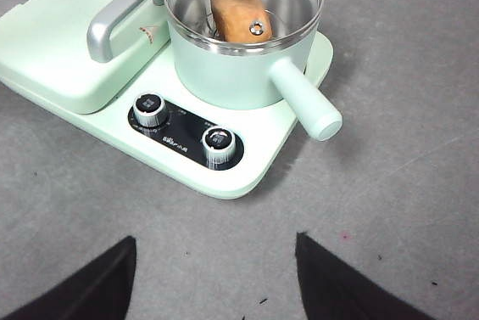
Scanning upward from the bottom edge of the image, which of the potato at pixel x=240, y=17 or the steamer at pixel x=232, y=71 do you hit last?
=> the potato
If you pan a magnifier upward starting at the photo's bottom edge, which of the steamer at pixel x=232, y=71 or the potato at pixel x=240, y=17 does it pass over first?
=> the steamer
